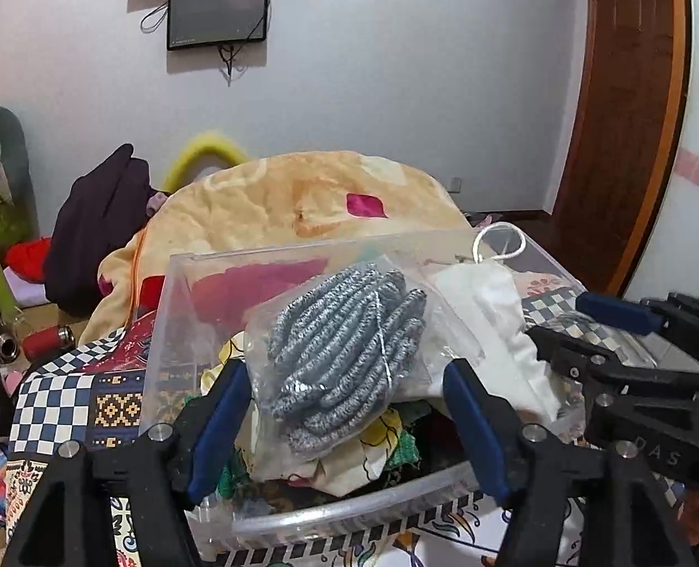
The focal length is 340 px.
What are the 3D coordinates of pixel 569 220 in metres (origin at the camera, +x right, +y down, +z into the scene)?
(1.493, -0.419, 1.944)

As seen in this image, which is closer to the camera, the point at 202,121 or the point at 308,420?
the point at 308,420

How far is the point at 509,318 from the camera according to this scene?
15.4 centimetres

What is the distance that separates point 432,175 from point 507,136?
0.562 m

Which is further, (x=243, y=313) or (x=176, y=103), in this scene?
(x=176, y=103)

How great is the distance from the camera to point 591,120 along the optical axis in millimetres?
1564

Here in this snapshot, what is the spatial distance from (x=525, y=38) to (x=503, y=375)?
83.09 inches

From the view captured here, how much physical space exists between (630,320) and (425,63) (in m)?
1.628

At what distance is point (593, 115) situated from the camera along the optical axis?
1.540 m

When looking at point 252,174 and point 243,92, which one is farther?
point 243,92

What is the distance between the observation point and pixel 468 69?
1.425 meters

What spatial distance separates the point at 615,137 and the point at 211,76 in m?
2.157

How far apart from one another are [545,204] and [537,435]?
2.562 meters

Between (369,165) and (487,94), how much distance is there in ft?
4.164

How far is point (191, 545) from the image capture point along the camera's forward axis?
4.7cm

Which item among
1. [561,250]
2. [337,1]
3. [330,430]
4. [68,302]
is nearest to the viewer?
[330,430]

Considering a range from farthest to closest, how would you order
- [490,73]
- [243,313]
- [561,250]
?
[561,250], [490,73], [243,313]

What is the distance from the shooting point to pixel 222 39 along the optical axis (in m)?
0.995

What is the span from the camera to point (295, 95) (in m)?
1.290

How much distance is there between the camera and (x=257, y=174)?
709 mm

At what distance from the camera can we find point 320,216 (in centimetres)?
66.5

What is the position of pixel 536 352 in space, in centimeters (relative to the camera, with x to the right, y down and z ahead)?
(9.3, 3.5, 15.0)

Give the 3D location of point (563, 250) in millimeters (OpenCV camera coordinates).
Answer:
(1388, -207, 1907)
